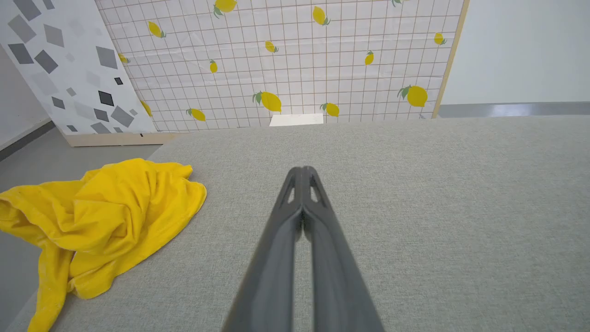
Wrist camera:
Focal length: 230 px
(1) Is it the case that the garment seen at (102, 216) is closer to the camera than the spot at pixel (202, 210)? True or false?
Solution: true
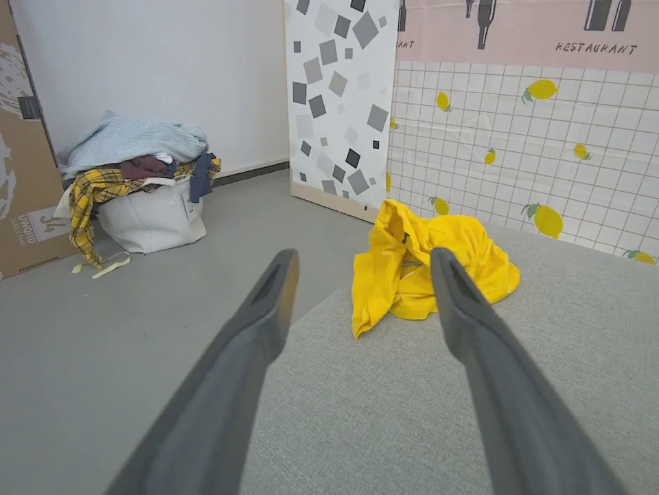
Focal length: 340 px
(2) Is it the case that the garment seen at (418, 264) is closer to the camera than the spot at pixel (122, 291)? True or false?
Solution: true
